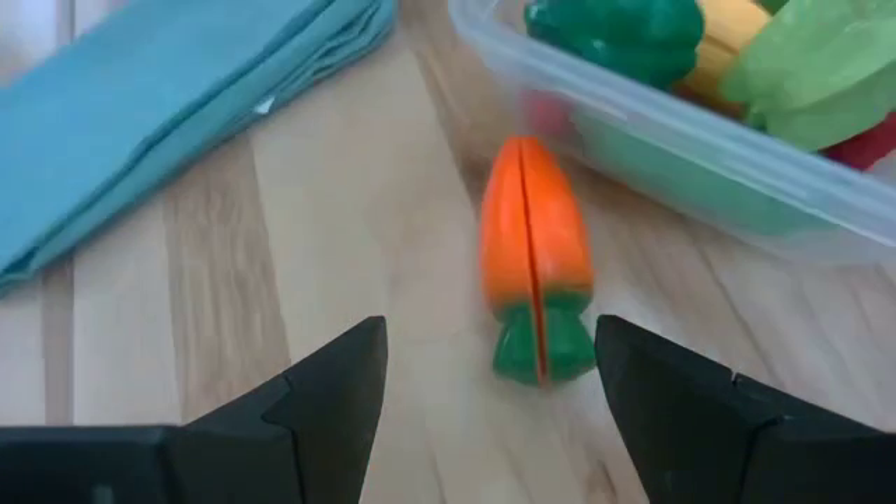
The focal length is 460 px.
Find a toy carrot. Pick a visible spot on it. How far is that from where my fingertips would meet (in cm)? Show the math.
Where the fingertips would meet: at (494, 333), depth ≈ 10.9 cm
Toy carrot: at (534, 254), depth ≈ 14.5 cm
Ahead = object depth − fingertip depth = 14.5 − 10.9 = 3.6 cm
Right of the fingertips ≈ 1.6 cm
Down from the fingertips ≈ -1.9 cm
Distance = √(ahead² + right² + down²) = √(3.6² + 1.6² + (-1.9)²) = 4.4 cm
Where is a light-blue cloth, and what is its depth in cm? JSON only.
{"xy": [163, 83], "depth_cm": 21.5}
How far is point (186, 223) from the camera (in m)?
0.20
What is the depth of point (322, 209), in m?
0.20
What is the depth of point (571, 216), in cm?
15.0
